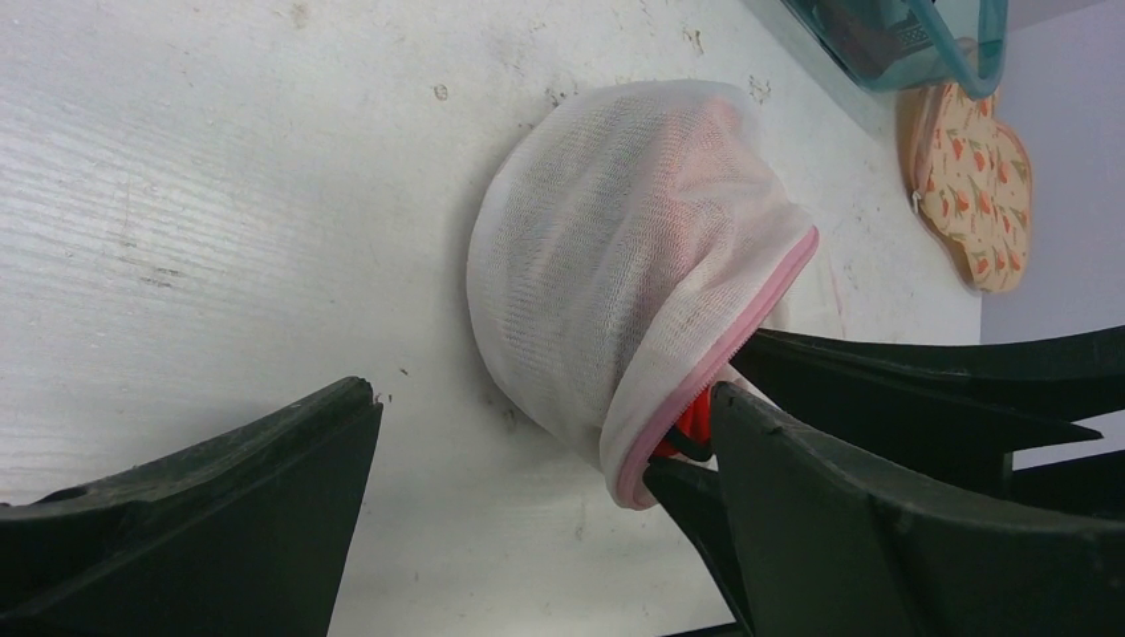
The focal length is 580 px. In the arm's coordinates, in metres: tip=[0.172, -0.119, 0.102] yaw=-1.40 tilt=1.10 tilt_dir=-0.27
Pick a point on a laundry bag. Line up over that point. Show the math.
Laundry bag: pixel (642, 244)
Spot straight below the gripper: (388, 377)
Gap right in the picture ~ 0.040 m
Gap up in the picture ~ 0.044 m
Picture right, in the arm's axes = (cos(yaw), sin(yaw)) = (cos(-1.40), sin(-1.40)) = (0.170, -0.985)
Picture up, in the arm's axes = (-sin(yaw), cos(yaw)) = (0.985, 0.170)
Move = gap right * picture right + gap up * picture up = 0.040 * (0.170, -0.985) + 0.044 * (0.985, 0.170) = (0.050, -0.032) m
Target = tip + move = (0.172, -0.119) + (0.050, -0.032) = (0.222, -0.151) m
Length of the move = sqrt(0.050**2 + (-0.032)**2) = 0.059 m
Lined up before moving (within 0.02 m)? 0.059 >= 0.02, so no
